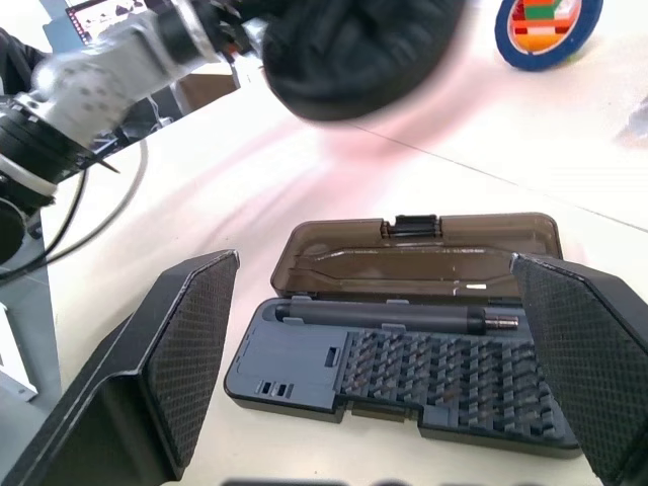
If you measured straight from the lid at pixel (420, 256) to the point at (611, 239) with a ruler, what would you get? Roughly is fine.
12 cm
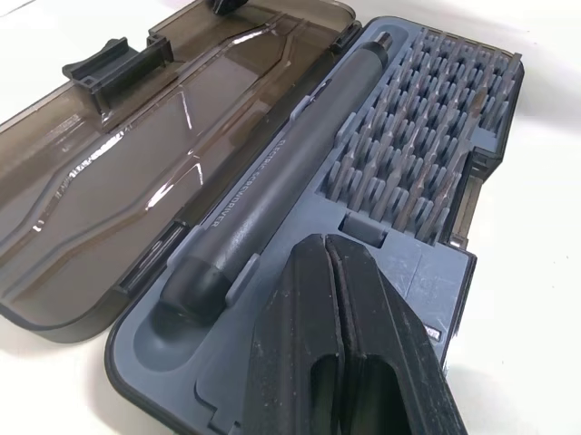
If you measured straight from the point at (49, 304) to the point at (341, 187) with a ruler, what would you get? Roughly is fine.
10 cm
